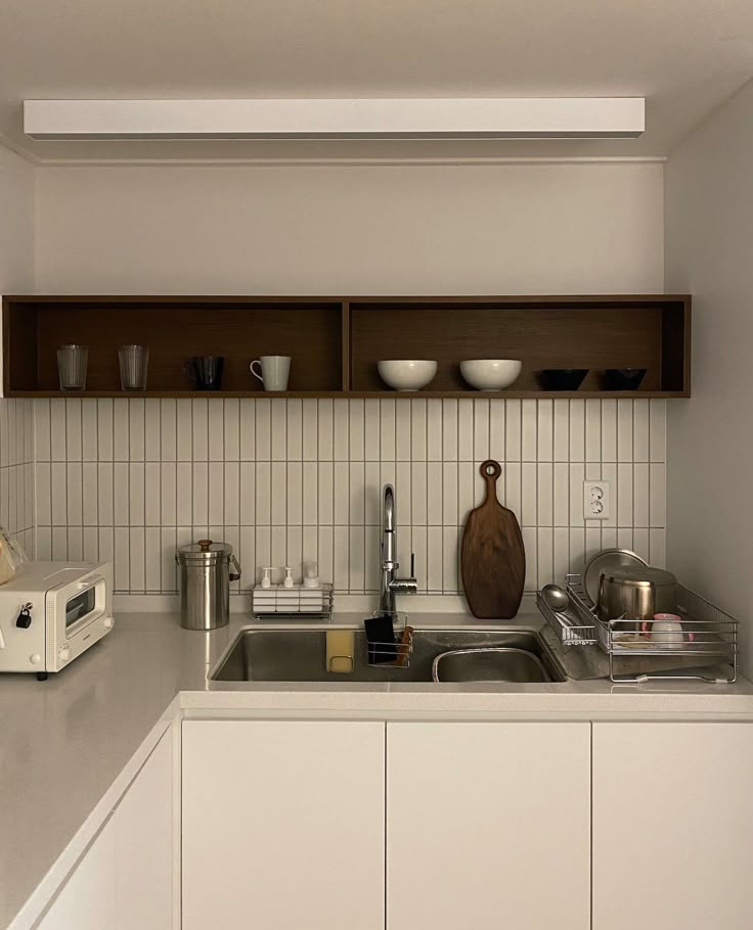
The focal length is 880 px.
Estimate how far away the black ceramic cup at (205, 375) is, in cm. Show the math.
Endpoints: (185, 367), (224, 367)
Actual span ≈ 11.2 cm
Apparent span = 224 - 185 = 39 px
Depth = focal length * actual span / apparent span = 880 * 11.2 / 39 = 252.7 cm
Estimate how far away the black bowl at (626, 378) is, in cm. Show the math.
Endpoints: (601, 378), (643, 378)
Actual span ≈ 12.2 cm
Apparent span = 643 - 601 = 42 px
Depth = focal length * actual span / apparent span = 880 * 12.2 / 42 = 255.6 cm
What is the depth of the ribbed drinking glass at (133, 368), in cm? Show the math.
Endpoints: (133, 344), (133, 392)
Actual span ≈ 13.9 cm
Apparent span = 392 - 344 = 48 px
Depth = focal length * actual span / apparent span = 880 * 13.9 / 48 = 254.8 cm
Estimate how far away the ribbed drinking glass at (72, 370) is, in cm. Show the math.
Endpoints: (72, 343), (72, 392)
Actual span ≈ 14.1 cm
Apparent span = 392 - 343 = 49 px
Depth = focal length * actual span / apparent span = 880 * 14.1 / 49 = 253.2 cm
